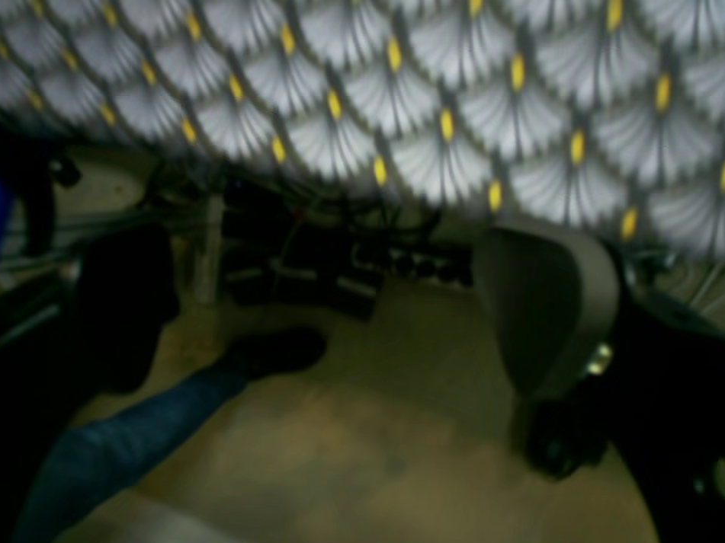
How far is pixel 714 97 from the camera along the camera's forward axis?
11.8 cm

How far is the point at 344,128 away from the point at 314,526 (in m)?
1.166

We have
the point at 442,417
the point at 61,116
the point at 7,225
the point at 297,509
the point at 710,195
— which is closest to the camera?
the point at 710,195

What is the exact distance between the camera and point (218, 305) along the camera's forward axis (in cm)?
103.3

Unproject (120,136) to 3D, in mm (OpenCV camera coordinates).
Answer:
(-101, -56, 167)

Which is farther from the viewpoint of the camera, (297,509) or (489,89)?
(297,509)

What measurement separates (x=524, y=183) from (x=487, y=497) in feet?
3.232

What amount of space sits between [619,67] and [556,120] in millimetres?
20

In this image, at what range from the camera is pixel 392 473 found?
986 mm

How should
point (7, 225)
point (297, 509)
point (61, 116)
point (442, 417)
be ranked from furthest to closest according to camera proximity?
point (297, 509) > point (442, 417) > point (7, 225) > point (61, 116)

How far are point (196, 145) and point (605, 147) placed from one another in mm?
141

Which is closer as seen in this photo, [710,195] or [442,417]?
[710,195]

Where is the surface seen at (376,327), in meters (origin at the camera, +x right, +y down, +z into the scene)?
(0.029, 0.127, 0.943)

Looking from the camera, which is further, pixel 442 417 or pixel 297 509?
pixel 297 509

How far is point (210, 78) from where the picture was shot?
15.3 cm

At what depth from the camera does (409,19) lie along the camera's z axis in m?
0.135

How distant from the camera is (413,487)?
975 millimetres

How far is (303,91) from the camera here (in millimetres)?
146

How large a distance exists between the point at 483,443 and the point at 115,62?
96.4 centimetres

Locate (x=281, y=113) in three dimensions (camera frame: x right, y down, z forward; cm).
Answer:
(-3.0, -5.7, 14.9)

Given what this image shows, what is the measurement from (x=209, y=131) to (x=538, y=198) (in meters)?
0.121

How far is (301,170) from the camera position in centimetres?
15.1

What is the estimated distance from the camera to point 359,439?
1001mm
